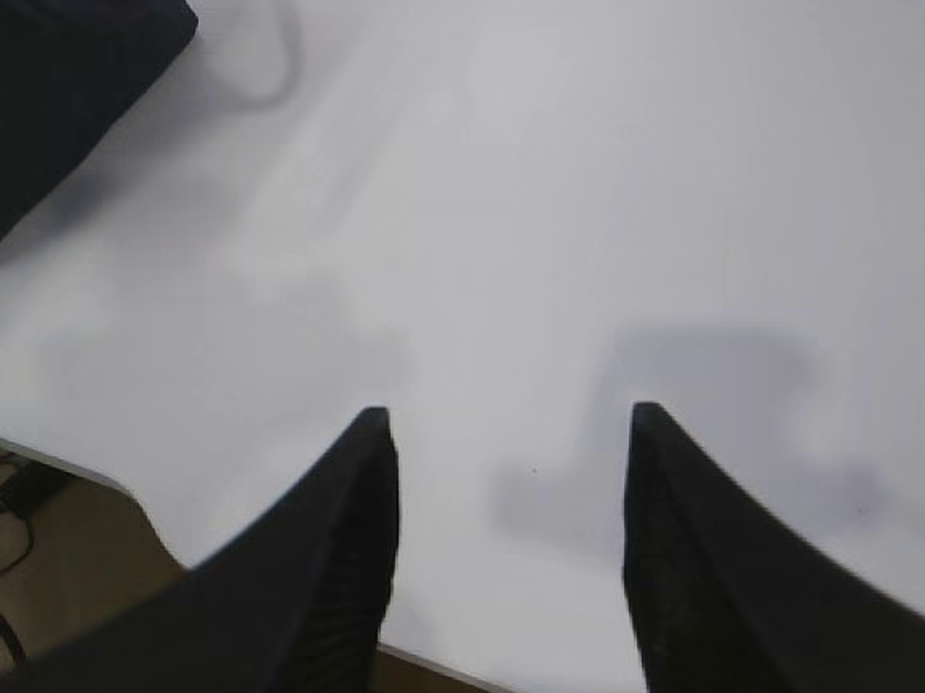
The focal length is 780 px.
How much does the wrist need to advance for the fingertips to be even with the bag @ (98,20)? Something like 265 mm.
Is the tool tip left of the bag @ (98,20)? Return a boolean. False
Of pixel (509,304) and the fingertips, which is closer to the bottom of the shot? The fingertips are closer to the bottom edge than pixel (509,304).
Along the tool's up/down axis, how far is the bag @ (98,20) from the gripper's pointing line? A correction of 40 mm up.
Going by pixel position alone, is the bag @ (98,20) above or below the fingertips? The bag @ (98,20) appears above the fingertips in the photo.
